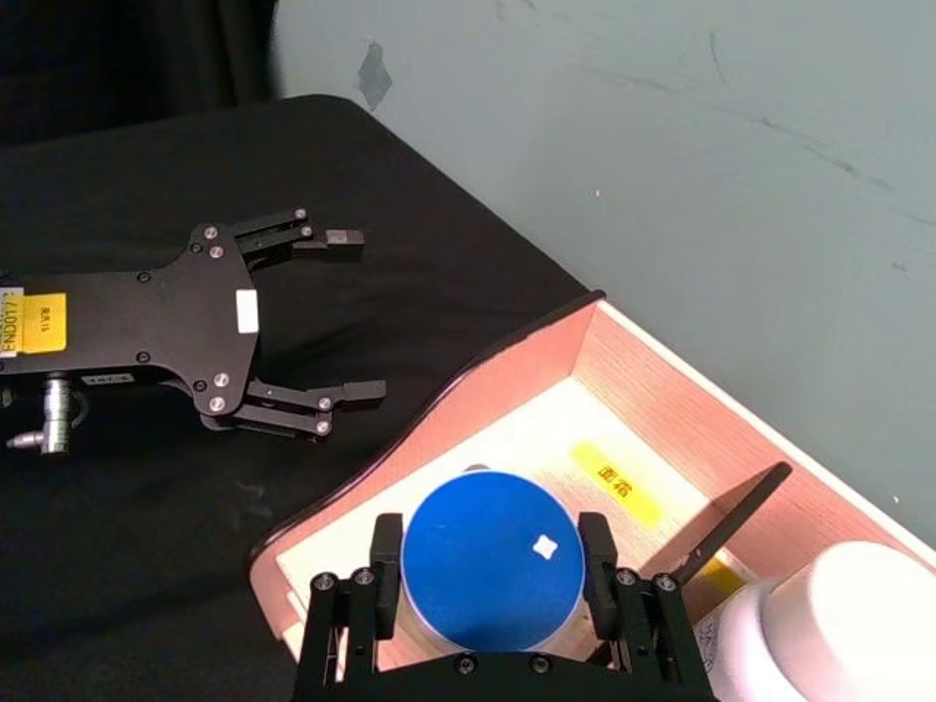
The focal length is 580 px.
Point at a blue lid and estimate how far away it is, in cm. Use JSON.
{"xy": [492, 559], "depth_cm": 14.9}
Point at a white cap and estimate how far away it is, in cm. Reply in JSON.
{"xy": [850, 622], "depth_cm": 12.5}
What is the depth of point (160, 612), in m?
0.285
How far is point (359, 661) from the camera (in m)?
0.115
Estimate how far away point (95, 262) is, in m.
0.459
